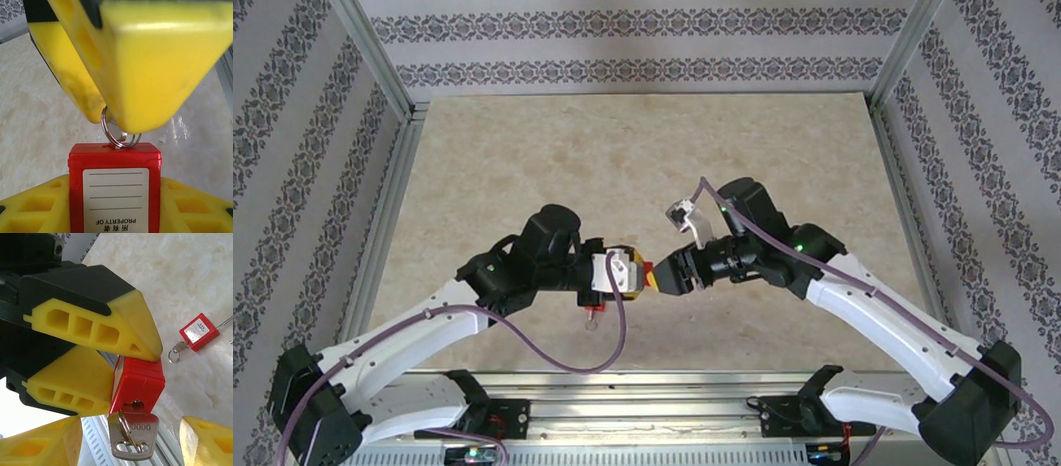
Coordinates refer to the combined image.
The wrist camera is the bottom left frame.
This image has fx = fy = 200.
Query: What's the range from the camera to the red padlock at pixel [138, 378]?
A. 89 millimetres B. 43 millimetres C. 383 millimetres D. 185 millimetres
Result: A
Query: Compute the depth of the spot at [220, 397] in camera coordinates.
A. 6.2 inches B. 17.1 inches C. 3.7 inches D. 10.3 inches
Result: D
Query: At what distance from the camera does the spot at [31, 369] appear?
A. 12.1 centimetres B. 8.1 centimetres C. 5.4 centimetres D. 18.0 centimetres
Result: A
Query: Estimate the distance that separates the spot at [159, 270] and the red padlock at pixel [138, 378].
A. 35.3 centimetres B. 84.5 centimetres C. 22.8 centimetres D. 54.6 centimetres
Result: A
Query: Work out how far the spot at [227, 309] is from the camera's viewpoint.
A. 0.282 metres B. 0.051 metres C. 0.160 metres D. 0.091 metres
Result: A
